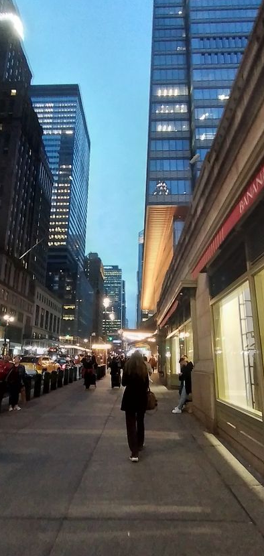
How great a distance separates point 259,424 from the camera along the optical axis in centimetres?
518

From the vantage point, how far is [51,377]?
17.4 m

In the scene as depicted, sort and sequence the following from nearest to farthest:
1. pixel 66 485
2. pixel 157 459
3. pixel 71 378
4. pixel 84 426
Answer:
pixel 66 485
pixel 157 459
pixel 84 426
pixel 71 378

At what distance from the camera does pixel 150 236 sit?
142 feet

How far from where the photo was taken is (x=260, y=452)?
199 inches

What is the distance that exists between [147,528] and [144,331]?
78.5 ft

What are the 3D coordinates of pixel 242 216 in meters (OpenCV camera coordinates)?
(1.64, -0.92, 5.04)

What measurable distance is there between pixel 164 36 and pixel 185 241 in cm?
5672

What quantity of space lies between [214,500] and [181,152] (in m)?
45.3

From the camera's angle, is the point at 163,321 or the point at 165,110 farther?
the point at 165,110

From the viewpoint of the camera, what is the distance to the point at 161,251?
44580 mm

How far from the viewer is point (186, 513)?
3.71 meters

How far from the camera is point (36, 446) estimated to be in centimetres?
637

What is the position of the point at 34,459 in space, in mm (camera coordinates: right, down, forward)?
(-1580, 2939, 5526)

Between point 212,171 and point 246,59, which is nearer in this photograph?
point 246,59

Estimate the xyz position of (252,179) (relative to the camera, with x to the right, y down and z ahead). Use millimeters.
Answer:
(1664, -1357, 4686)

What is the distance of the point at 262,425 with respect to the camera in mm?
5079

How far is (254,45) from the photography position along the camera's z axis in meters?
5.62

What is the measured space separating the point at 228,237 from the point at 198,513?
4.14 m

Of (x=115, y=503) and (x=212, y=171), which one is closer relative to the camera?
(x=115, y=503)

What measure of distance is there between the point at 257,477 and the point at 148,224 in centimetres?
3753

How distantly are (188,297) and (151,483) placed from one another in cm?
665

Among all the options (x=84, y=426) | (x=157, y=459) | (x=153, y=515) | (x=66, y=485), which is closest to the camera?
(x=153, y=515)
